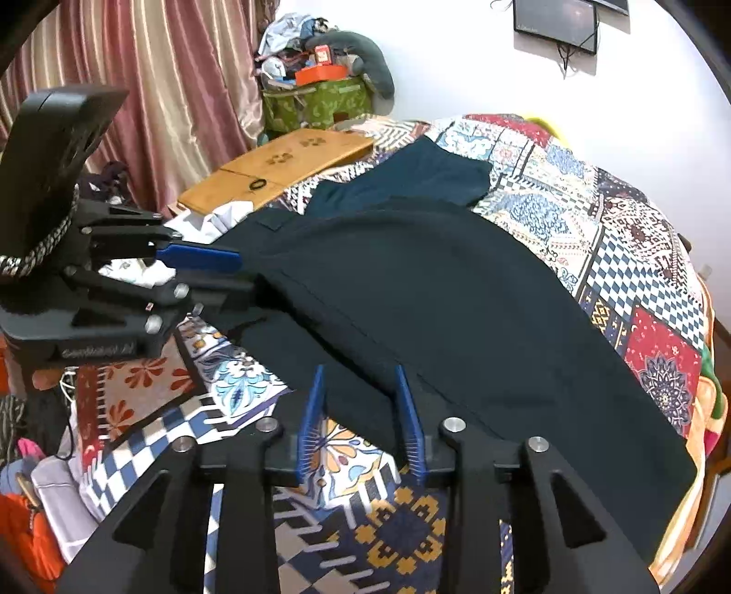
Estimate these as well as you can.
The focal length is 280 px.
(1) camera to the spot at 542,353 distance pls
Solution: ~155 mm.
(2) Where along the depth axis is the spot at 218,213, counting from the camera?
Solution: ~462 mm.
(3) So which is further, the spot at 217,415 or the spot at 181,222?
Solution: The spot at 181,222.
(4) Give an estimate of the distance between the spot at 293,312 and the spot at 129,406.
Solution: ~128 mm.
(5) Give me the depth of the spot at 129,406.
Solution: ~125 mm.
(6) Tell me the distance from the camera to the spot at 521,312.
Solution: ~176 mm.
